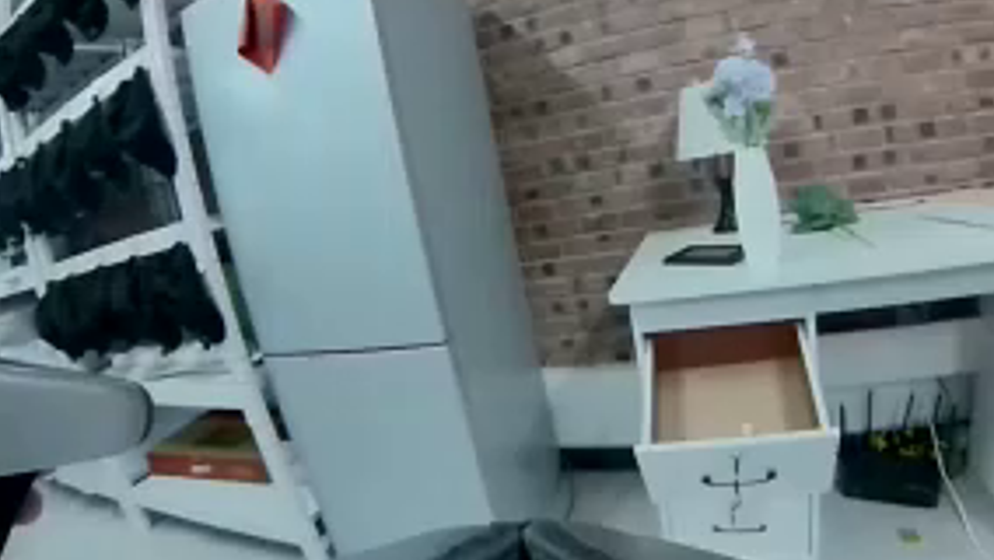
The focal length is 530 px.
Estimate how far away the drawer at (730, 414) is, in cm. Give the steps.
Physical size ≈ 32.5 cm
Edges: (646, 424), (820, 404)
Apparent size = sqrt((820 - 646)^2 + (424 - 404)^2) = 175 px
Distance = focal length * physical size / apparent size = 530 * 32.5 / 175 = 98.4 cm
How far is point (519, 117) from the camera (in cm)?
149.6
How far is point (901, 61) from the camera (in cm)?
118.0
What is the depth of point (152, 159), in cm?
102.1
